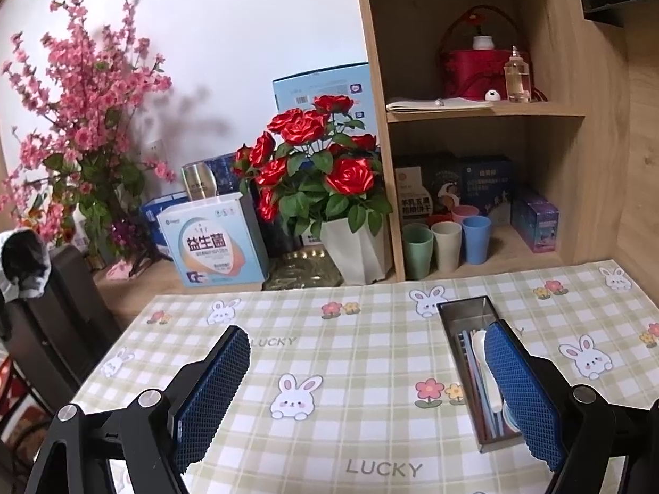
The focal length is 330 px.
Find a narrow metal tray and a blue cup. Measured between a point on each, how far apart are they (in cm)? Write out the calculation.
Narrow metal tray: at (465, 314), depth: about 57.0 cm
Blue cup: at (477, 228), depth: about 72.0 cm
Difference in the image plane: about 18.0 cm
Depth difference = 72.0 - 57.0 = 15.0 cm
Total distance = sqrt(difference in the image plane^2 + depth difference^2) = sqrt(18.0^2 + 15.0^2) = 23.4 cm
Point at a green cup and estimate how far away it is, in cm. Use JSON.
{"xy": [418, 239], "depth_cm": 74.7}
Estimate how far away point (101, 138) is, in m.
0.735
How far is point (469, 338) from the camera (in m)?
0.527
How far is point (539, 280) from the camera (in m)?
0.637
